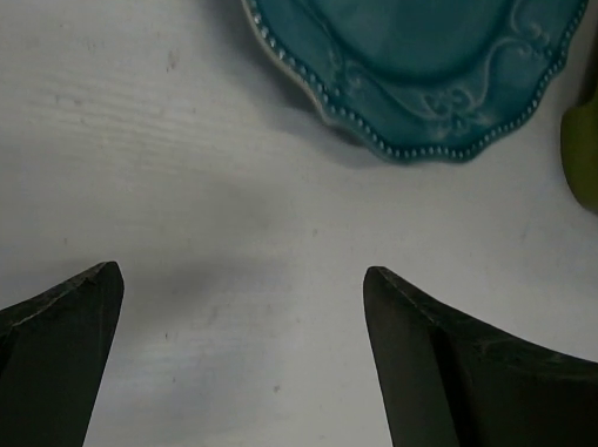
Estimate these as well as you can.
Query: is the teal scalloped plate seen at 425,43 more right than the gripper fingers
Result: Yes.
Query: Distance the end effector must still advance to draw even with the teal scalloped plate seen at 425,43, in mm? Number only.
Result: 110
